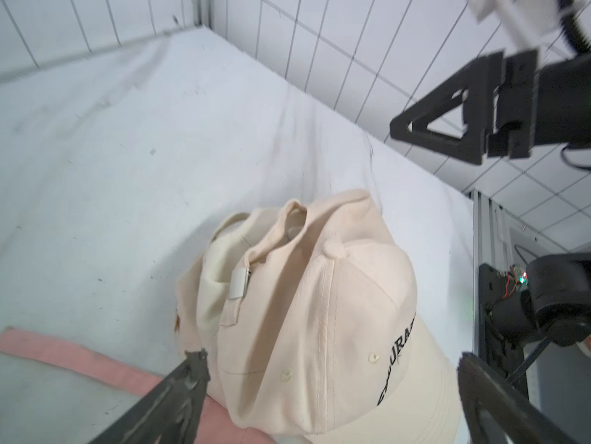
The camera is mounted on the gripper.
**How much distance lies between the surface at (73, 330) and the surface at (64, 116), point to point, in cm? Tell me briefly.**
approx 24.9 cm

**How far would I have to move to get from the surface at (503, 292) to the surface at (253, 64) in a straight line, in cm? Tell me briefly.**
The distance is about 61.8 cm.

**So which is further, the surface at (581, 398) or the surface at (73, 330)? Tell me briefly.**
The surface at (581, 398) lies farther out.

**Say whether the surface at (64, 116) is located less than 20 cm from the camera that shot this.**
no

